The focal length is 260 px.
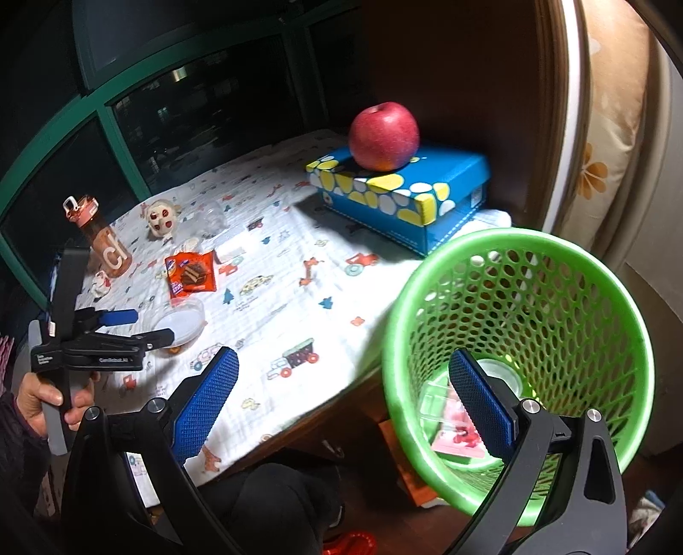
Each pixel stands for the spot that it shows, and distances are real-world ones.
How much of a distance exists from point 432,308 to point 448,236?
0.11 metres

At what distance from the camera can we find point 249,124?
2.290 ft

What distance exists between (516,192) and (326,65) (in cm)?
69.4

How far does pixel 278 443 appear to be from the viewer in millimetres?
202

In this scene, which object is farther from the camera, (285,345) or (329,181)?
(329,181)

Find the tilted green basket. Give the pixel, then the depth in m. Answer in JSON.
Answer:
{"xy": [555, 273], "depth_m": 0.223}

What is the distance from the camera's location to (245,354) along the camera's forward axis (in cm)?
26.2

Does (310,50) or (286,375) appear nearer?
(286,375)

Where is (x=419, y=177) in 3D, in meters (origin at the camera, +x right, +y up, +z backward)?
(0.084, 0.108, -0.269)

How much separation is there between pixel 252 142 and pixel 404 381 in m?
0.83

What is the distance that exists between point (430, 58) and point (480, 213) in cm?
23.8

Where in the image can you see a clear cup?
[509,373]

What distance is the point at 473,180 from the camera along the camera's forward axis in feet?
0.91

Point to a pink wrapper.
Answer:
[457,431]

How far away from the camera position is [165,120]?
53.3cm

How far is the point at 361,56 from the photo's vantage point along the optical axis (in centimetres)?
49.9

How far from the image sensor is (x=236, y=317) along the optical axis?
0.31 m

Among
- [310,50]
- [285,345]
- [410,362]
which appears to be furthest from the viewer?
[310,50]

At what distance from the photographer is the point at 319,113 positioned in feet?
2.54

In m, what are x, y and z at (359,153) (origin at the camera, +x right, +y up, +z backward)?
(0.018, 0.141, -0.282)
